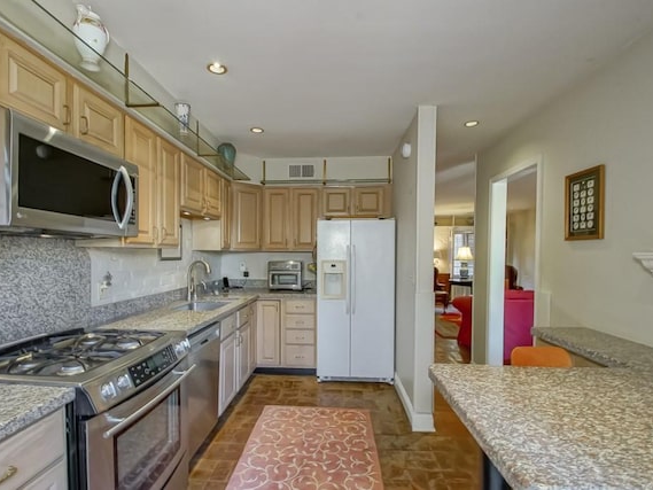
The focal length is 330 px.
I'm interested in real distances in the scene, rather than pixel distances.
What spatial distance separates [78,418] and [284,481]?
1.34 meters

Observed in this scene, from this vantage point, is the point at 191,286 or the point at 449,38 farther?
the point at 191,286

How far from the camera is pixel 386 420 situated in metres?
2.72

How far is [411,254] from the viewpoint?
9.24 ft

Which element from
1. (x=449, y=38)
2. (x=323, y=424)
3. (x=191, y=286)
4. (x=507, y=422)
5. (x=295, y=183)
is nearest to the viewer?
(x=507, y=422)

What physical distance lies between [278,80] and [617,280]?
2396mm

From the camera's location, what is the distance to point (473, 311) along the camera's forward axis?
3.98 meters

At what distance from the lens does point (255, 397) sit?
311cm

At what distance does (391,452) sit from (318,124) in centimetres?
270

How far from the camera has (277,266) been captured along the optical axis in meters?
4.09

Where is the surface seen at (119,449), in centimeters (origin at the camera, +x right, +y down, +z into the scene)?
(-82, 81, 129)

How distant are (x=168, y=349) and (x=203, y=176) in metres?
1.73

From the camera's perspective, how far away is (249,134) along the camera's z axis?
3.32 metres

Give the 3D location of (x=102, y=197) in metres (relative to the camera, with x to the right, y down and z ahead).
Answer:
(-1.07, -0.22, 1.55)

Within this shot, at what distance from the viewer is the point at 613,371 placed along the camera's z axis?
4.26 feet

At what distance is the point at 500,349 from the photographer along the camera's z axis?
11.6ft

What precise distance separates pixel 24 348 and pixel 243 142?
2686 mm

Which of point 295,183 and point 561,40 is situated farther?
point 295,183

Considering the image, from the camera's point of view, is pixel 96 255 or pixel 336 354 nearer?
pixel 96 255

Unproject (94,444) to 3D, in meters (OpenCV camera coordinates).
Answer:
(-0.82, 0.71, 1.15)

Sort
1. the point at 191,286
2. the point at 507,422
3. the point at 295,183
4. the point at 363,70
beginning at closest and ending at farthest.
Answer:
1. the point at 507,422
2. the point at 363,70
3. the point at 191,286
4. the point at 295,183

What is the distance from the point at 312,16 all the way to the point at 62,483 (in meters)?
2.11

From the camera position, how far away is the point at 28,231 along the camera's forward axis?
1.32 meters
